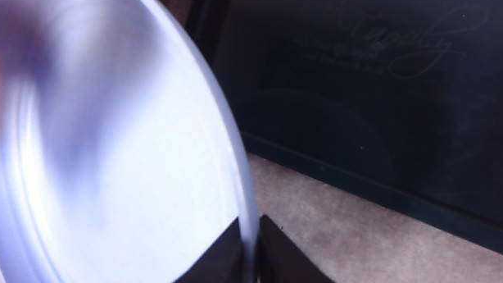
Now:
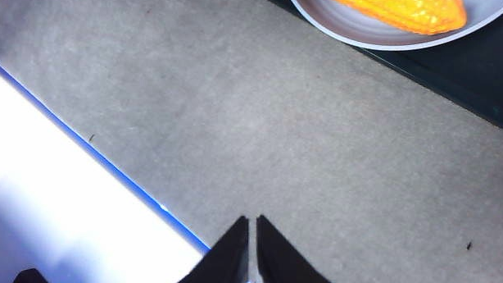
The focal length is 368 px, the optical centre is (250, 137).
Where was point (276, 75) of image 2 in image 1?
hidden
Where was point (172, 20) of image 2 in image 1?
hidden
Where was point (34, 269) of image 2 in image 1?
out of view
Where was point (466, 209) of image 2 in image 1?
out of view
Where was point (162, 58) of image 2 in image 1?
hidden
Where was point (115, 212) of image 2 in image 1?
out of view
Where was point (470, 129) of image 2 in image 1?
out of view
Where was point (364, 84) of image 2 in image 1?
[344, 232]
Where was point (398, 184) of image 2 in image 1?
out of view
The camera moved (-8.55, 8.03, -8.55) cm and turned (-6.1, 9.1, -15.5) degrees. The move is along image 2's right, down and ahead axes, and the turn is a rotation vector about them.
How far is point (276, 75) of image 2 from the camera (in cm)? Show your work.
Same point in image 1: hidden, so can't triangulate
Depth ~ 32.3 cm
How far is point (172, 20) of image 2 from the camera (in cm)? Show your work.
Same point in image 1: hidden, so can't triangulate
Depth ~ 36.6 cm
